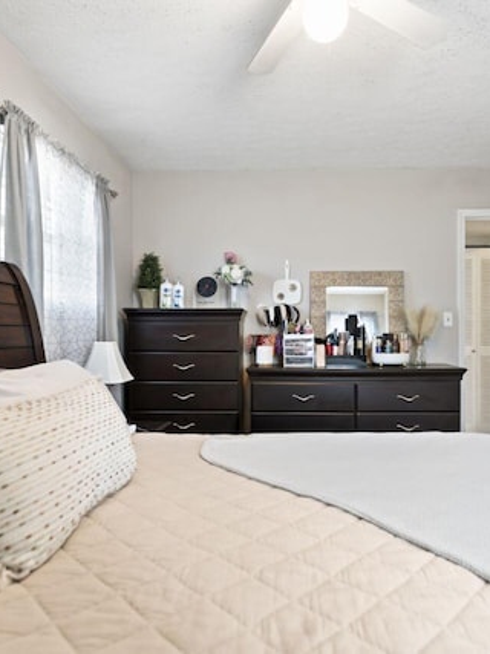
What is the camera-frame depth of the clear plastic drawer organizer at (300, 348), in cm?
323.0
